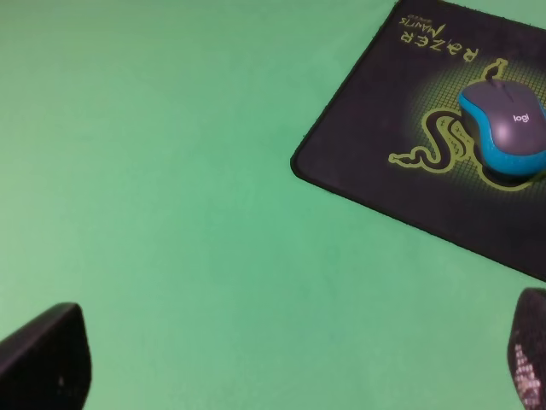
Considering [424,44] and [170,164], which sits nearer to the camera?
[170,164]

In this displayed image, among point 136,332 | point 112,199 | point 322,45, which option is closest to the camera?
point 136,332

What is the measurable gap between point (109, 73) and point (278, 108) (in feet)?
0.574

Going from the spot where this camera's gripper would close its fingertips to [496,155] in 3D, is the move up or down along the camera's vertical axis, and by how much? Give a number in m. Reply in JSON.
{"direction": "up", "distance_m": 0.070}

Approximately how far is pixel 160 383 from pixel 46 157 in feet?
0.765

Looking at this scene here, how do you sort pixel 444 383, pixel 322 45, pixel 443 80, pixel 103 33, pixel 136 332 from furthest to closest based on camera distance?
pixel 103 33
pixel 322 45
pixel 443 80
pixel 136 332
pixel 444 383

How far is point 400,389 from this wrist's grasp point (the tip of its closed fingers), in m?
0.242

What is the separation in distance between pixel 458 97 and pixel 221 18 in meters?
0.253

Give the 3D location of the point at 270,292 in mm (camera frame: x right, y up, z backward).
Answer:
(-4, -62, -377)

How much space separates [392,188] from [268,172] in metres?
0.102

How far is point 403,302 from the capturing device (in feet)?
1.200

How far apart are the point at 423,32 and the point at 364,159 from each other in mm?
163

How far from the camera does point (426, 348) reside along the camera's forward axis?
0.349 meters

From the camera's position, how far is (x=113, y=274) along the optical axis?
395 millimetres

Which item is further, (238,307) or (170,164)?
(170,164)

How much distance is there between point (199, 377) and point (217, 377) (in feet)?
0.042

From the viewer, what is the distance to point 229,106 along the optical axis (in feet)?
1.560

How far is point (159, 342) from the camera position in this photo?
0.364 metres

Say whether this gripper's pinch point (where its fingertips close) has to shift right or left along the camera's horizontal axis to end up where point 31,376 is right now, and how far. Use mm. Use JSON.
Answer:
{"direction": "left", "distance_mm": 51}

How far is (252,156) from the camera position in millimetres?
443

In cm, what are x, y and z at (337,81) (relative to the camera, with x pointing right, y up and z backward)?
(5.6, 11.7, -48.1)

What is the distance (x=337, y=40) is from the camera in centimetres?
50.9

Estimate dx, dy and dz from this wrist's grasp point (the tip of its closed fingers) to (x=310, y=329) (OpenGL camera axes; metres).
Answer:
(0.020, -0.054, -0.237)

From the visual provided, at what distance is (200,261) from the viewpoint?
394 millimetres

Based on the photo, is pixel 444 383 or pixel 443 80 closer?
pixel 444 383

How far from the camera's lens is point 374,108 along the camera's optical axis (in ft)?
1.500

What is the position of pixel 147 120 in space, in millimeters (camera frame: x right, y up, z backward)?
(-118, 79, -474)
